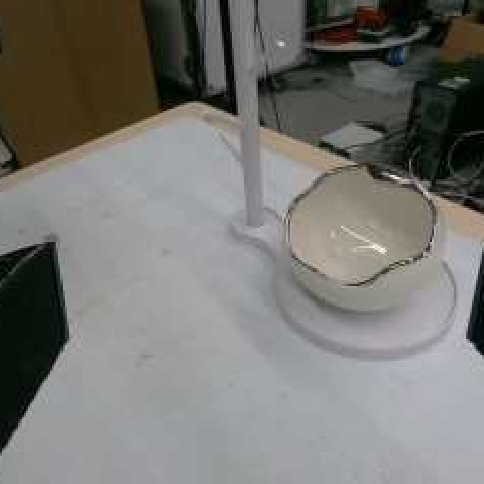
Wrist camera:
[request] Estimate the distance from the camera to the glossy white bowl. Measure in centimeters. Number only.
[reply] 41.1
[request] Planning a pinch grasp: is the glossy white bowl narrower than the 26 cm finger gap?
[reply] yep
